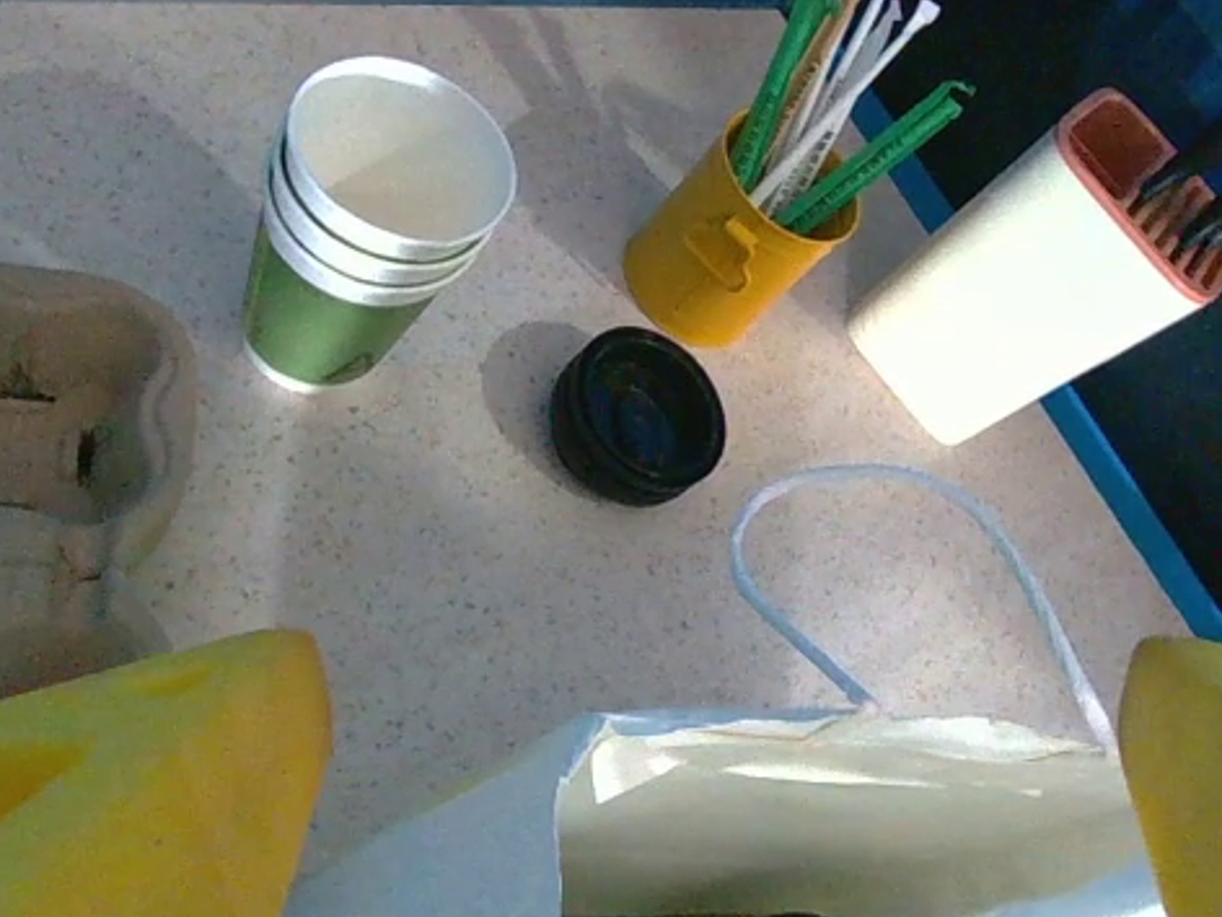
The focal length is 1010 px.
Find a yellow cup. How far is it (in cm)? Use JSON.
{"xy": [710, 262], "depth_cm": 55.3}
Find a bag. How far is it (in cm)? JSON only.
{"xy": [904, 827], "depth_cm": 30.6}
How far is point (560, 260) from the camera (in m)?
0.588
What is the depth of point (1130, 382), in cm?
78.5
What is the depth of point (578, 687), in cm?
45.7
